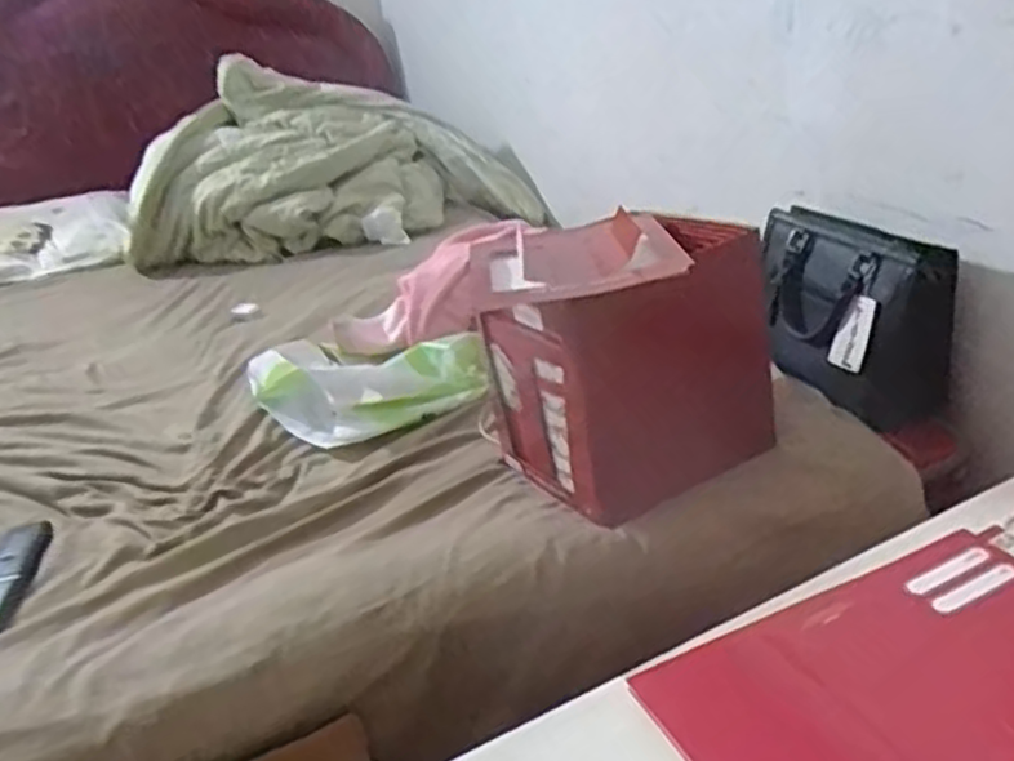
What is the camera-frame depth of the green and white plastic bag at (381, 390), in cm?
114.3
